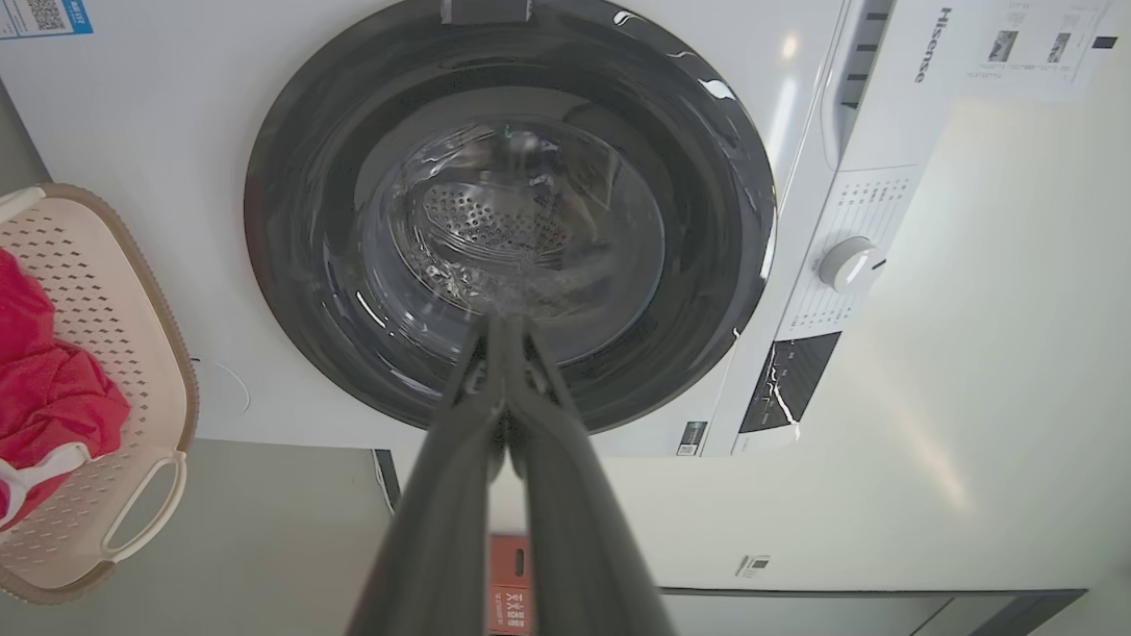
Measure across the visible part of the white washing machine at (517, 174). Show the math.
Actual span ≈ 88.1 cm
Edge pixels: (52, 174), (919, 174)
Span in pixels = 919 − 52 = 867 px
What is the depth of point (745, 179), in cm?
47.9
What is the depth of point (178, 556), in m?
0.753
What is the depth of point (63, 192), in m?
0.404
